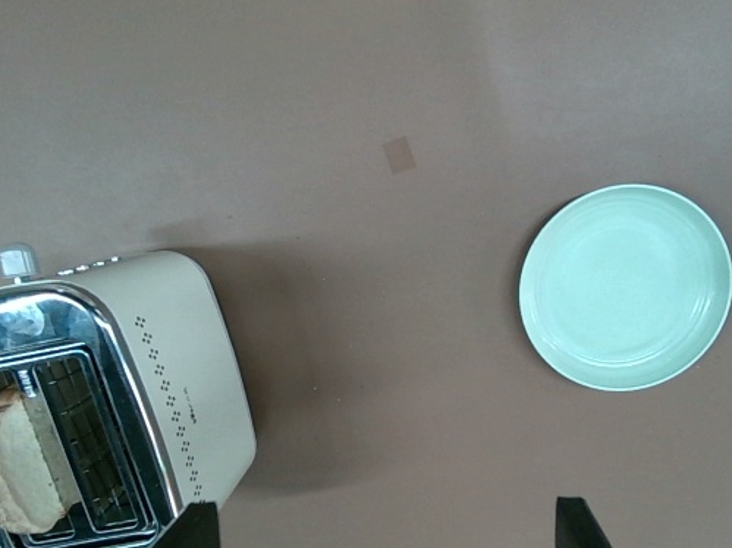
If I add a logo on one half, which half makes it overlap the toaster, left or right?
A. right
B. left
B. left
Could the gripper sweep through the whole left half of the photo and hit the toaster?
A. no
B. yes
B. yes
